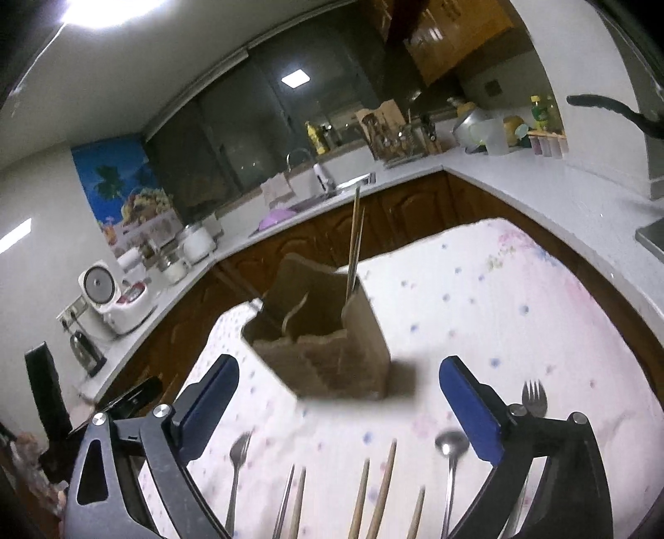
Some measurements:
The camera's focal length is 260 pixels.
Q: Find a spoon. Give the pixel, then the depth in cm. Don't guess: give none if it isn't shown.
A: 452,458, 18.7 cm
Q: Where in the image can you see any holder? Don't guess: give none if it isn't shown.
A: 328,348
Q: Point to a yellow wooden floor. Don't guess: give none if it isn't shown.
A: none
